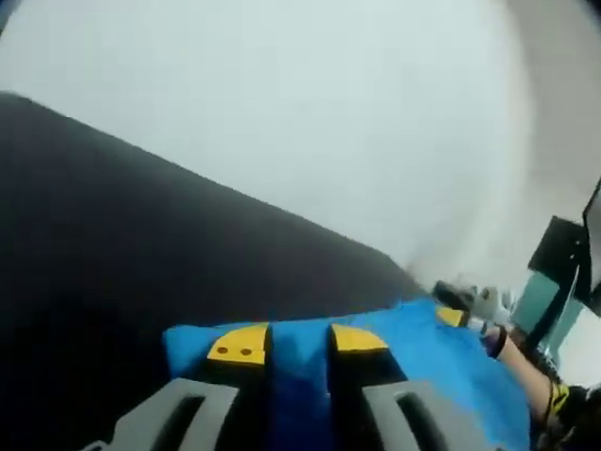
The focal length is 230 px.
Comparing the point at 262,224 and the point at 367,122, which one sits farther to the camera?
the point at 367,122

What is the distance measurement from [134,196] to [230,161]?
23.2 centimetres

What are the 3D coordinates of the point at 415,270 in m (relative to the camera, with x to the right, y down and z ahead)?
(0.509, 0.202, 0.923)

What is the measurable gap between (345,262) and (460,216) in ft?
2.63

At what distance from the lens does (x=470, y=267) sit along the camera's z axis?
1293mm

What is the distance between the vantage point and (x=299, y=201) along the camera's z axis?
49.7 centimetres

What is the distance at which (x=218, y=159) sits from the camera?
1.236ft

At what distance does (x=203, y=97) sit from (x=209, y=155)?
0.338 ft

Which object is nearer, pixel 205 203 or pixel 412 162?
pixel 205 203

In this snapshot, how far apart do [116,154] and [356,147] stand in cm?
45.2

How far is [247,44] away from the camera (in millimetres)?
284

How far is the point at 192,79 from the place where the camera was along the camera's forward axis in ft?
0.93

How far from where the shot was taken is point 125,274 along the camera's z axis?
10.7 centimetres

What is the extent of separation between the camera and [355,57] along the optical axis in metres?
0.36

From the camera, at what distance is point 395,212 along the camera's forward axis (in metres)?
0.65

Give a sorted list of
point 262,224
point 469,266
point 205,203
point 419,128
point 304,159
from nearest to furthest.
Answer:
point 205,203, point 262,224, point 304,159, point 419,128, point 469,266

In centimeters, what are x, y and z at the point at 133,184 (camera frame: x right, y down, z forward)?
(-17.2, -4.2, 18.9)

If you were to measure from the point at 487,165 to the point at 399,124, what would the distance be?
68.6cm

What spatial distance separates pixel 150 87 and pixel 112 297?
334mm

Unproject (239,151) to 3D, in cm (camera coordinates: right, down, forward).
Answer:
(-10.8, -13.0, 38.5)

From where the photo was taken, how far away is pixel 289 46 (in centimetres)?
31.1

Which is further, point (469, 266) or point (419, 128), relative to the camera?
point (469, 266)

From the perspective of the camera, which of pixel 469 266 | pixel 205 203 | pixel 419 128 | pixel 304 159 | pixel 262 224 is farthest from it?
pixel 469 266
